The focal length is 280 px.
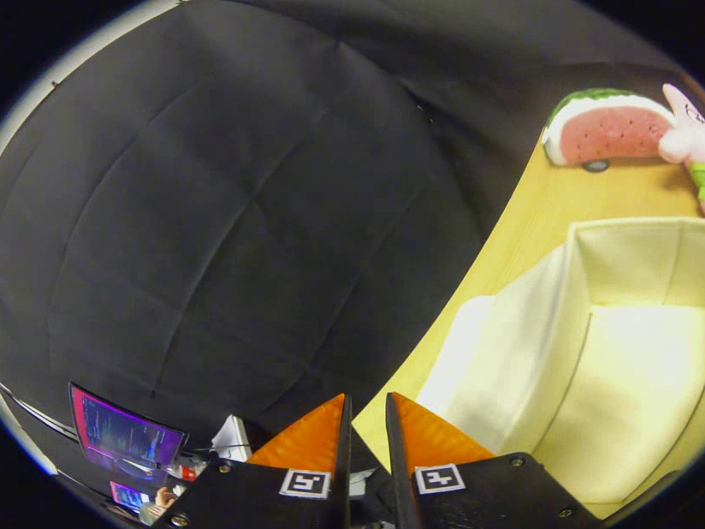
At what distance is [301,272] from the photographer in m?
0.672

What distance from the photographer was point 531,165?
0.439m

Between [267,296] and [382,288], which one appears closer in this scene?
[267,296]

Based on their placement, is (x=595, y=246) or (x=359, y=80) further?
(x=359, y=80)

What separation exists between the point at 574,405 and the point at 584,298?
11.6cm

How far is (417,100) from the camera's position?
2.251 feet

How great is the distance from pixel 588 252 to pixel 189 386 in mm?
858

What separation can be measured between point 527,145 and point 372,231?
501 millimetres

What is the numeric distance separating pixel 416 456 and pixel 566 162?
50.9 cm

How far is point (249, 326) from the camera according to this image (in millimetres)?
642

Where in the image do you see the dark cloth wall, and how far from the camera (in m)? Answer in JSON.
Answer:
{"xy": [198, 222], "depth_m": 0.551}

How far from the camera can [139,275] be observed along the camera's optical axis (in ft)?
1.670

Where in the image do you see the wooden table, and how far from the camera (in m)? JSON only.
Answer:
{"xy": [548, 205], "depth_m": 0.369}

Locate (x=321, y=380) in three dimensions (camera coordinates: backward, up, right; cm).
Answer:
(-75.4, -38.6, -9.6)

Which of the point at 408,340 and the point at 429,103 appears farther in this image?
the point at 408,340

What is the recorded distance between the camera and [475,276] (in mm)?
431

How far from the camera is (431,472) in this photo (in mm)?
58

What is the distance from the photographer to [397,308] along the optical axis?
807mm

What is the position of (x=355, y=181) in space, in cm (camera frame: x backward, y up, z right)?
(-68.4, 24.3, 0.6)
